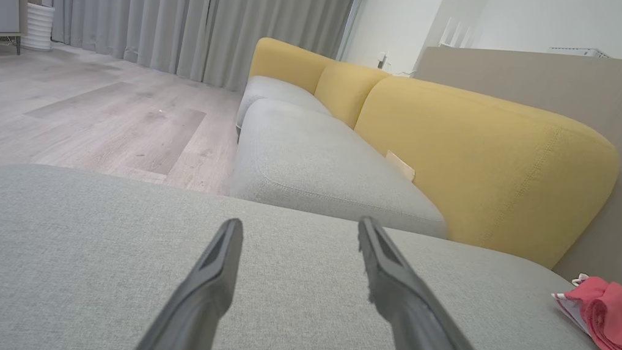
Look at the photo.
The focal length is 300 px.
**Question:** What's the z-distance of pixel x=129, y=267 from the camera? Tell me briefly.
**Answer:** Roughly 0.26 meters.

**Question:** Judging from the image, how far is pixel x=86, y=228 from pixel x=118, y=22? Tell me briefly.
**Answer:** ~3.78 meters

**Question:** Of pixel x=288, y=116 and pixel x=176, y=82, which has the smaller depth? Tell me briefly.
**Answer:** Pixel x=288, y=116 is in front.

